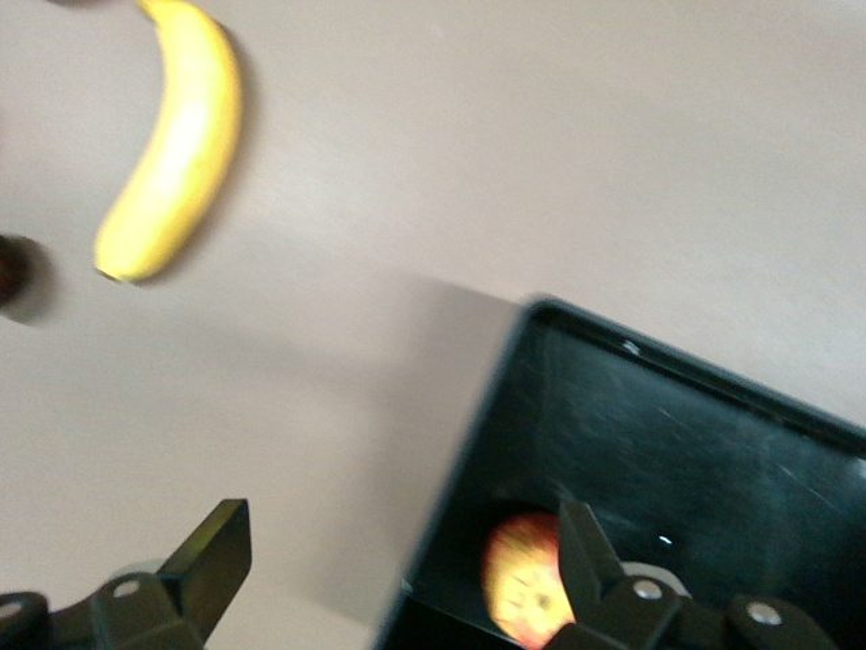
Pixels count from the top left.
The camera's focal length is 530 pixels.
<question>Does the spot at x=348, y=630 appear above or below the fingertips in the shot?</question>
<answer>below</answer>
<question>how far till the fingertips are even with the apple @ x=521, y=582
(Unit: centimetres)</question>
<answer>12 cm</answer>
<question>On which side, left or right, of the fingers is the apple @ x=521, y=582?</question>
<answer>right</answer>
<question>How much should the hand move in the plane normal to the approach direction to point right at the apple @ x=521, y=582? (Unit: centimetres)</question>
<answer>right 6 cm / down 9 cm</answer>
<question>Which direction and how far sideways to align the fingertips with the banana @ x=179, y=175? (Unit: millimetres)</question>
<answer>left 149 mm</answer>
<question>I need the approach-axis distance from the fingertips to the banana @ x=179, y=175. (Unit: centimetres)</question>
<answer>17 cm</answer>
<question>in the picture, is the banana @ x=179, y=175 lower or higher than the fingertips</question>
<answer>higher</answer>
